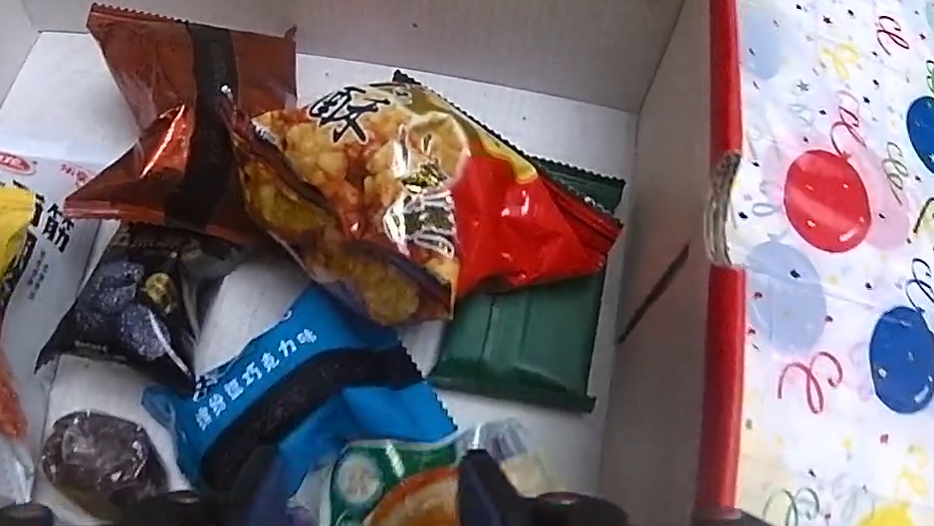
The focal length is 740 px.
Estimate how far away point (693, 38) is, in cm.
19.7
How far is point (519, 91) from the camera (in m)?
0.288
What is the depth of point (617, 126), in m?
0.280
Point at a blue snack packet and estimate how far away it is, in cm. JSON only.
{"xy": [327, 378], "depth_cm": 20.7}
